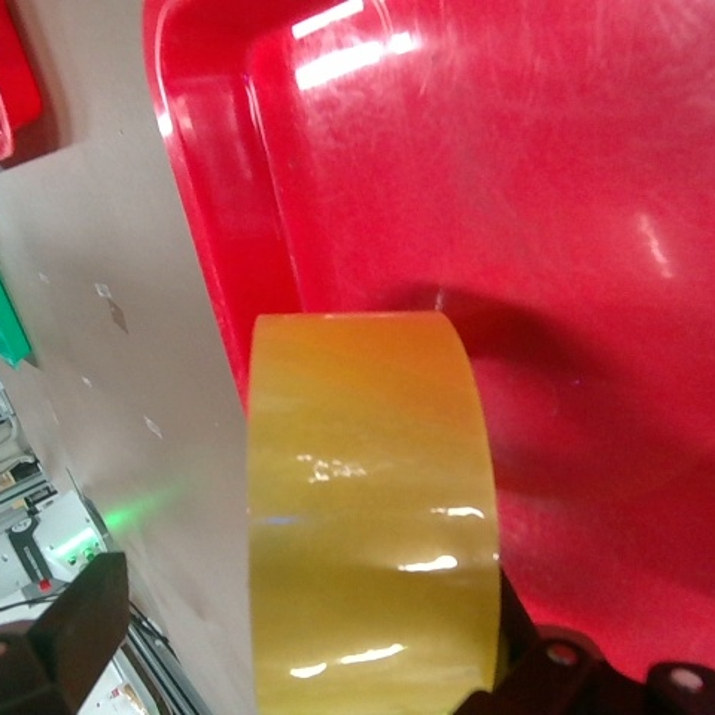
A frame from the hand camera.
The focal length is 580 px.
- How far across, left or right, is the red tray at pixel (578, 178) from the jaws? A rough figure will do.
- 0.06 m right.
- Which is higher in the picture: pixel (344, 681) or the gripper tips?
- The gripper tips.
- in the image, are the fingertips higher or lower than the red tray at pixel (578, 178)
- Lower.
